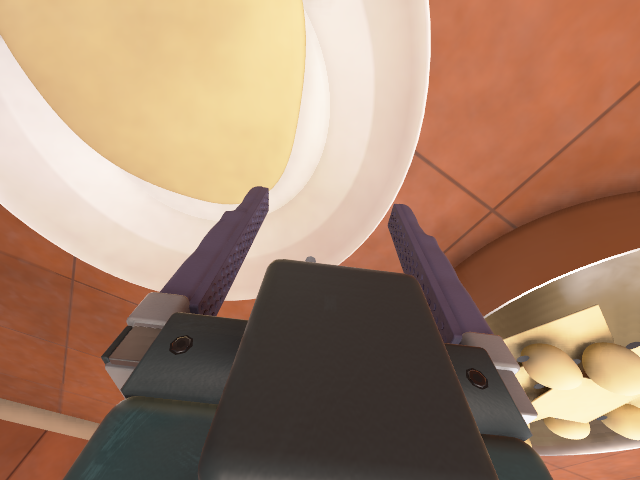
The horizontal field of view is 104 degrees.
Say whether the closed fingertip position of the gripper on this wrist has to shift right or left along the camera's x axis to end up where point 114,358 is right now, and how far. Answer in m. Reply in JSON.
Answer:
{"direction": "left", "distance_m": 0.056}

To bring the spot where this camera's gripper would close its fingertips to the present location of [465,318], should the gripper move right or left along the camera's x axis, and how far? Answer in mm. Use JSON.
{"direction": "right", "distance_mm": 43}

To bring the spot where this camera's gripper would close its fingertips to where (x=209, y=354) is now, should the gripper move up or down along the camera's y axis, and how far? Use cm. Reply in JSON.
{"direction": "down", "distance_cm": 4.7}

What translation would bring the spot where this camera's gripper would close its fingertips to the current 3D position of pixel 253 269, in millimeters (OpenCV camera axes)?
(-134, 79, 315)

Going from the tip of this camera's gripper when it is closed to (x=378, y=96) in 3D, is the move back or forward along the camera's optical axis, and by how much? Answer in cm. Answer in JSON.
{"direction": "forward", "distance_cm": 16.0}

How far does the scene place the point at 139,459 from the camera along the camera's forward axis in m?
0.039

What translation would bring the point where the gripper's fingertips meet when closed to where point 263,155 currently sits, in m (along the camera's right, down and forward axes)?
(-0.084, -0.094, 0.178)

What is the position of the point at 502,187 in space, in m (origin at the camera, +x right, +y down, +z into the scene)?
(0.325, -0.093, 0.447)

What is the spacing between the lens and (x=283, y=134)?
33.3cm

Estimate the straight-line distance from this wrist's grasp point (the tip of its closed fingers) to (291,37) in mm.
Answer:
236

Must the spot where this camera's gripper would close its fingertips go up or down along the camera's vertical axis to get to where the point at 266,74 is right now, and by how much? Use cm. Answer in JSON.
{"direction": "up", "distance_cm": 17.2}

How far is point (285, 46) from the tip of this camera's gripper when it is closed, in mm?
232

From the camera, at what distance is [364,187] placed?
383 millimetres

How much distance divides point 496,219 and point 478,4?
336 millimetres

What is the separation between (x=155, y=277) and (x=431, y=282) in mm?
511

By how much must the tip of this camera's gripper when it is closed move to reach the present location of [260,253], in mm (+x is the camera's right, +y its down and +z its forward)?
(-122, 48, 321)

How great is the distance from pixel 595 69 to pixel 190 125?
0.558 metres

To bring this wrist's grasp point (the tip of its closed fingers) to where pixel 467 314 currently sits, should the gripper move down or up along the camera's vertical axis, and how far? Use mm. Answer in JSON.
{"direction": "down", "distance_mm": 48}

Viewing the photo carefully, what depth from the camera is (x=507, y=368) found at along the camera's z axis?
0.071 metres

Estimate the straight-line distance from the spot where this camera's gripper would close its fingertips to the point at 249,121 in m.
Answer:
0.223
